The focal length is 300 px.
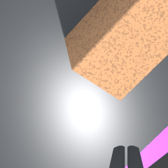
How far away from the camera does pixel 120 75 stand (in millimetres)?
208

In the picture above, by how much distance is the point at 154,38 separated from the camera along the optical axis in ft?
0.638

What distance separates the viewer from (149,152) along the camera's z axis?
0.334 meters

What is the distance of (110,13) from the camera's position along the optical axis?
0.197 metres

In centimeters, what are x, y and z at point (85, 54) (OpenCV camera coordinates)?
(0.1, -1.9, 19.5)

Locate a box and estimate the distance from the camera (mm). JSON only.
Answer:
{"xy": [136, 24], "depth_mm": 187}

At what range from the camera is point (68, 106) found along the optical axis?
0.276 m

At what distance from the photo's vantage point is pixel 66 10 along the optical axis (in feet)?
0.733

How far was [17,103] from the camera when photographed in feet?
0.870

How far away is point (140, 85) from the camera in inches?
10.88
